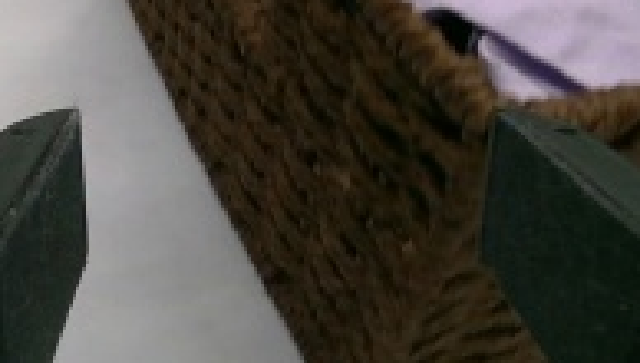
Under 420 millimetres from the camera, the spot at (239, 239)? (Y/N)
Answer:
Y.
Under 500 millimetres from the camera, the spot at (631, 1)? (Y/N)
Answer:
Y.
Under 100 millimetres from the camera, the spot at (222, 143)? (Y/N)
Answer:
N.
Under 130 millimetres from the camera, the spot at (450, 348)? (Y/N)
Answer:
N.
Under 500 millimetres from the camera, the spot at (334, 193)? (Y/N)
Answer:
Y.
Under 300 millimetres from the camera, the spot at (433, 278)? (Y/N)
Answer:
Y.
